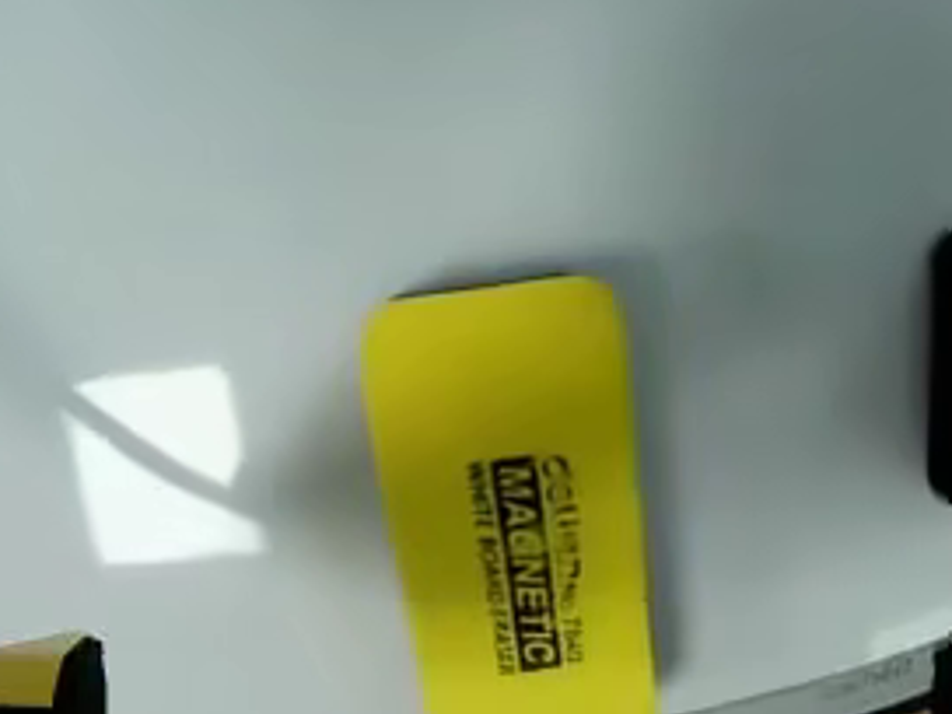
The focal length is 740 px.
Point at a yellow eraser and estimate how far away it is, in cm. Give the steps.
Location: (495, 390)
Opposite edges: (397, 551), (637, 521)
Size in the image = sqrt((637 - 397)^2 + (551 - 521)^2) = 242 px
Real size ≈ 4.7 cm
Depth = focal length * real size / size in the image = 740 * 4.7 / 242 = 14.4 cm
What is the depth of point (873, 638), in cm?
17.4
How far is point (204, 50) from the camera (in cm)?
15.1
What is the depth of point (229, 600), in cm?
15.9
